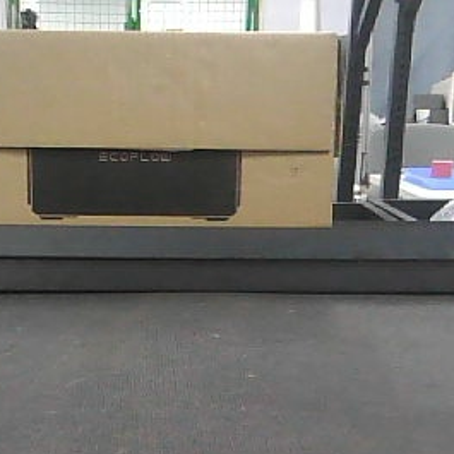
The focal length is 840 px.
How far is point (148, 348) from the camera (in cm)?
76.6
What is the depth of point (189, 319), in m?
0.85
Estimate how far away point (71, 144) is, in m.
0.94
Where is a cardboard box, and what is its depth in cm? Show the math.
Position in the image: (72, 127)
Endpoints: (129, 223), (131, 33)
Apparent size = √((131 − 129)² + (223 − 33)²) = 190 px
True size ≈ 20.5 cm
Depth = focal length × true size ÷ apparent size = 840 × 20.5 ÷ 190 = 90.6 cm
